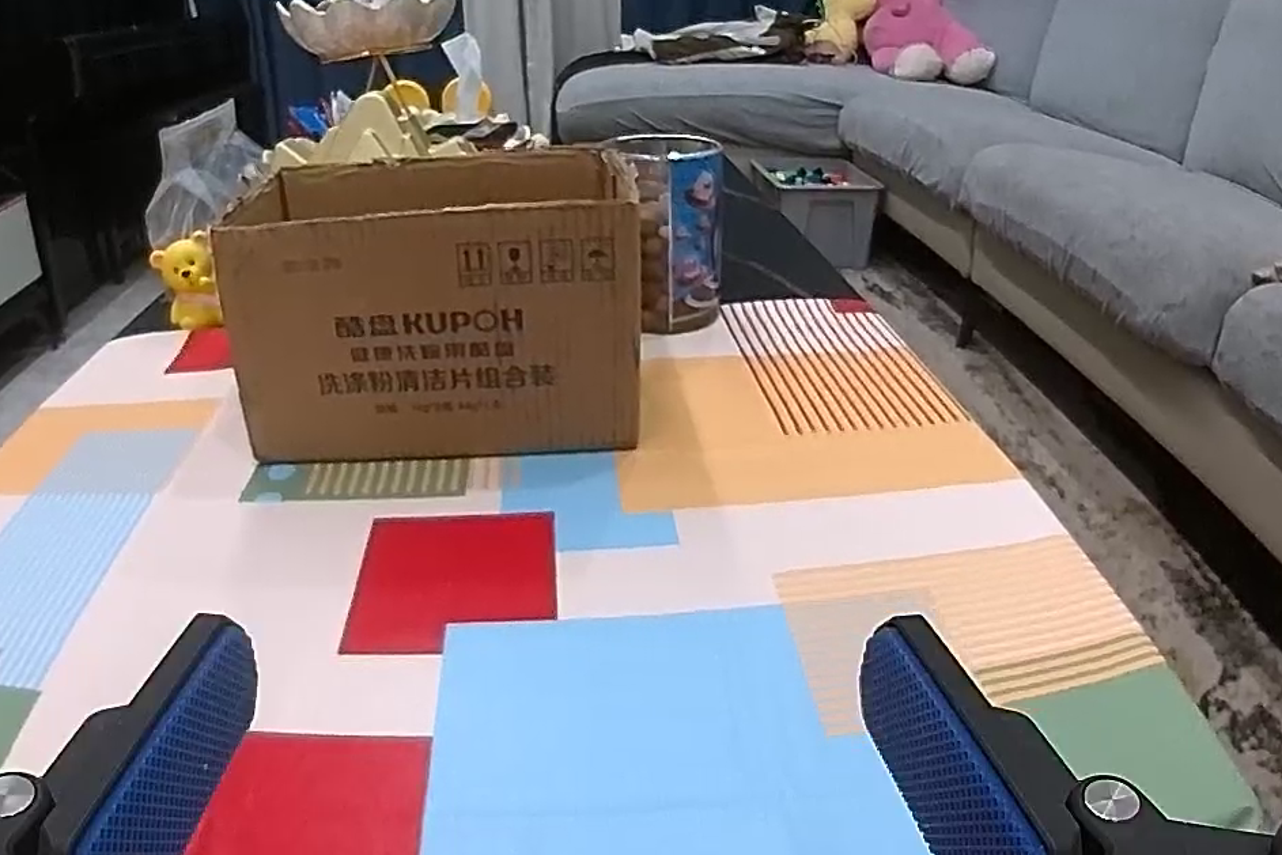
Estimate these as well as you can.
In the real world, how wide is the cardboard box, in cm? 22.9 centimetres
